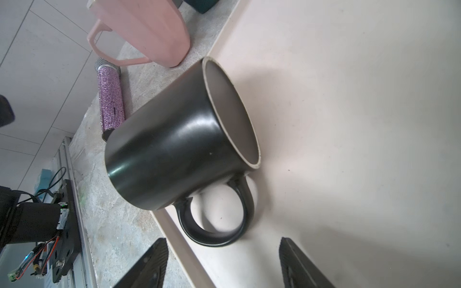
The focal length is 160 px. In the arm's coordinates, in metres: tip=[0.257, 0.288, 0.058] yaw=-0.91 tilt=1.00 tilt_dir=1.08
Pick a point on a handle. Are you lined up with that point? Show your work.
Handle: at (218, 239)
Spot straight below the gripper: (247, 243)
Offset right in the picture ≈ -0.019 m
Offset up in the picture ≈ 0.003 m
Picture right, in the arm's axes = (cos(yaw), sin(yaw)) = (cos(-0.91), sin(-0.91)) = (0.614, -0.790)
Picture up, in the arm's axes = (-sin(yaw), cos(yaw)) = (0.790, 0.614)
Move = offset right * picture right + offset up * picture up = -0.019 * (0.614, -0.790) + 0.003 * (0.790, 0.614) = (-0.009, 0.017) m
Target = tip + move = (0.257, 0.288) + (-0.009, 0.017) = (0.248, 0.305) m
Distance to move = sqrt((-0.009)^2 + 0.017^2) = 0.019 m
Lined up (within 0.02 m)? 0.019 < 0.02, so yes
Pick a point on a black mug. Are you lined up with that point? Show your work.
Black mug: at (185, 145)
Spot straight below the gripper: (247, 243)
Offset right in the picture ≈ -0.003 m
Offset up in the picture ≈ 0.050 m
Picture right, in the arm's axes = (cos(yaw), sin(yaw)) = (cos(-0.91), sin(-0.91)) = (0.614, -0.790)
Picture up, in the arm's axes = (-sin(yaw), cos(yaw)) = (0.790, 0.614)
Move = offset right * picture right + offset up * picture up = -0.003 * (0.614, -0.790) + 0.050 * (0.790, 0.614) = (0.038, 0.033) m
Target = tip + move = (0.257, 0.288) + (0.038, 0.033) = (0.295, 0.321) m
Distance to move = sqrt(0.038^2 + 0.033^2) = 0.050 m
Lined up (within 0.02 m)? 0.050 >= 0.02, so no
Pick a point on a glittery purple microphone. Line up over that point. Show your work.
Glittery purple microphone: at (111, 101)
Spot straight below the gripper: (247, 243)
Offset right in the picture ≈ -0.239 m
Offset up in the picture ≈ 0.215 m
Picture right, in the arm's axes = (cos(yaw), sin(yaw)) = (cos(-0.91), sin(-0.91)) = (0.614, -0.790)
Picture up, in the arm's axes = (-sin(yaw), cos(yaw)) = (0.790, 0.614)
Move = offset right * picture right + offset up * picture up = -0.239 * (0.614, -0.790) + 0.215 * (0.790, 0.614) = (0.023, 0.321) m
Target = tip + move = (0.257, 0.288) + (0.023, 0.321) = (0.280, 0.609) m
Distance to move = sqrt(0.023^2 + 0.321^2) = 0.322 m
Lined up before moving (within 0.02 m)? 0.322 >= 0.02, so no
